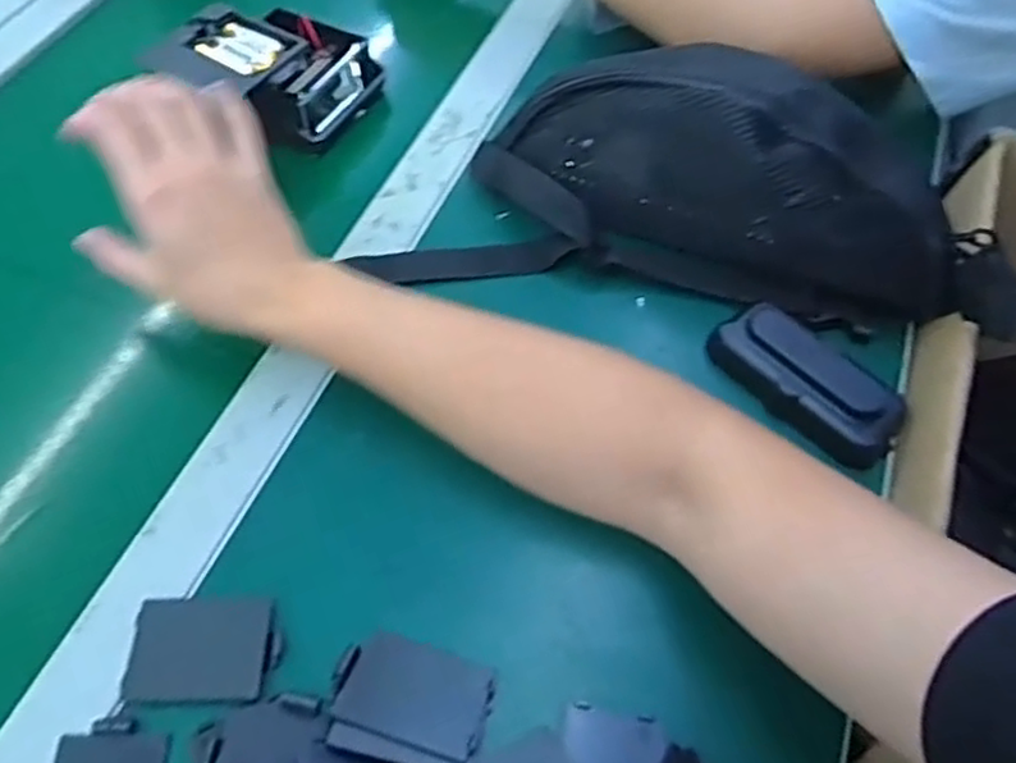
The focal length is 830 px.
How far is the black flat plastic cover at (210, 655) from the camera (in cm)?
37.1
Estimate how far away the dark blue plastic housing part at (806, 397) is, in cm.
45.4
